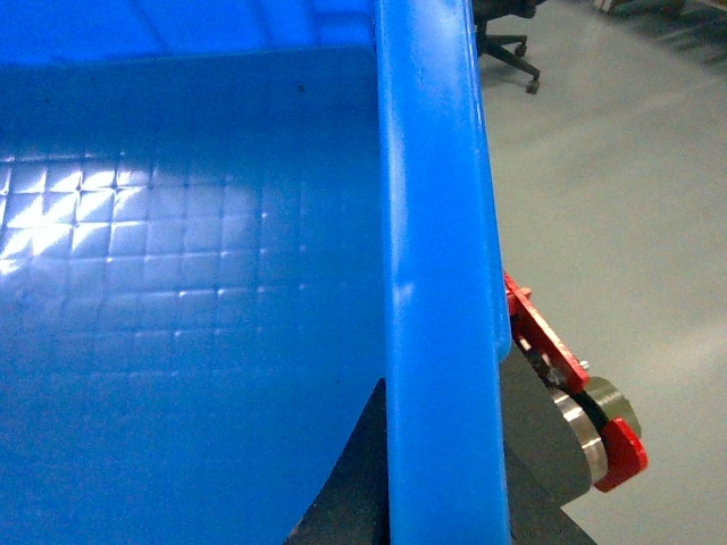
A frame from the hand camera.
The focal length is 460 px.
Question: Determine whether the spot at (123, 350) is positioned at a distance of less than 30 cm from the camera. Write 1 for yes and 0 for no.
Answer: 1

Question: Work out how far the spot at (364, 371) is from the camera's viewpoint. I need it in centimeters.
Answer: approximately 22.1 cm

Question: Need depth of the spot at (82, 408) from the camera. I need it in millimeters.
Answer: approximately 222 mm

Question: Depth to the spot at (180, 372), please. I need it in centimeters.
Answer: approximately 22.1 cm

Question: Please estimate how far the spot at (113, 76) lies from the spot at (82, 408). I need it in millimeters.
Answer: approximately 190 mm

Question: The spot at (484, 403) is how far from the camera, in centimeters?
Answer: approximately 6.2 cm

